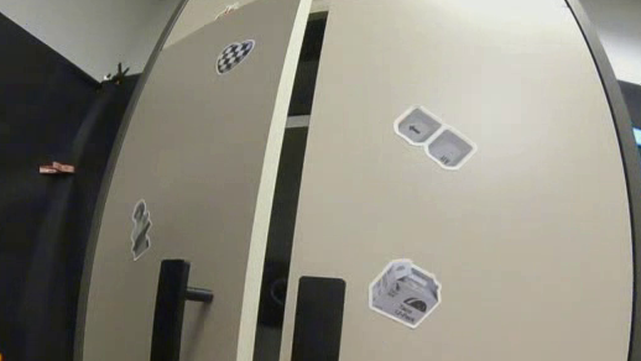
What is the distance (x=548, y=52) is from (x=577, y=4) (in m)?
0.11

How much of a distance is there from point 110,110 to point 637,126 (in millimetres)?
1413

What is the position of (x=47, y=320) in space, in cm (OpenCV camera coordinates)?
(-67.0, 34.1, 73.5)

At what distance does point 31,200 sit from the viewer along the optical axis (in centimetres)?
79.4

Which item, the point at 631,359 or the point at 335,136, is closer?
the point at 631,359

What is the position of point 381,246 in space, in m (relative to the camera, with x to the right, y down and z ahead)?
(0.044, 0.053, 0.276)

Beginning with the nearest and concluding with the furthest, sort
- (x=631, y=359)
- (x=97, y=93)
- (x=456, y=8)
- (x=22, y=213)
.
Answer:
1. (x=631, y=359)
2. (x=456, y=8)
3. (x=22, y=213)
4. (x=97, y=93)

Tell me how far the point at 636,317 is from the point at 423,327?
159mm

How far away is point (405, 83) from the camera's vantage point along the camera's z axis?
1.094 ft

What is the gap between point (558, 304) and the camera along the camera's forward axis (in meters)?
0.22

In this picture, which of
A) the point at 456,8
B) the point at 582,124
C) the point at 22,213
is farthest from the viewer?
the point at 22,213

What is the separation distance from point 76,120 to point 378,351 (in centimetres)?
108.0

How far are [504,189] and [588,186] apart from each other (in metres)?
0.07

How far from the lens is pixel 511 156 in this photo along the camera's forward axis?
27.5 cm

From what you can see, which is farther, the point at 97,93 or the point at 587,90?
the point at 97,93

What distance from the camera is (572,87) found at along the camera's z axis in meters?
0.28

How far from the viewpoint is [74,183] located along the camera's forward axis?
0.92 metres

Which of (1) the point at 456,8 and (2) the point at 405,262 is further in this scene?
(1) the point at 456,8

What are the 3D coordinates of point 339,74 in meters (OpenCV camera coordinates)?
(0.017, -0.114, 0.362)

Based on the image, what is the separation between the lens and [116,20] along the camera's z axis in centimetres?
143.8

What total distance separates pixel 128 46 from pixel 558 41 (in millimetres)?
1662

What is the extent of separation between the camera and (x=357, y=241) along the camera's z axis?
11.17 inches

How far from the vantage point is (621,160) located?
0.24m
